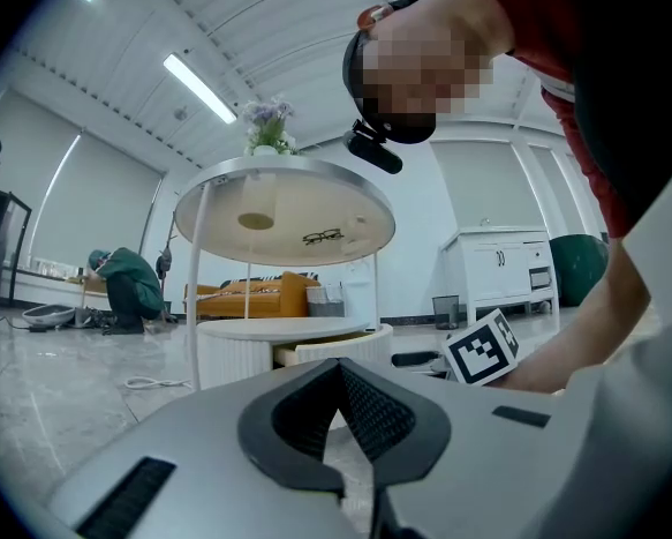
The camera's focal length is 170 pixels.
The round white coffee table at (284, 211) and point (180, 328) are 225 cm apart.
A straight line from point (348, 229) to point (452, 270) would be 147 cm long.
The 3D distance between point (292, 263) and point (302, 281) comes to 89 cm.
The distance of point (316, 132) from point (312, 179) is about 299 cm.
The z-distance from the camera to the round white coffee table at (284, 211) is 37 cm.
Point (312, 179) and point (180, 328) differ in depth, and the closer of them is point (312, 179).
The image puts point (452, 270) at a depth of 148 cm.
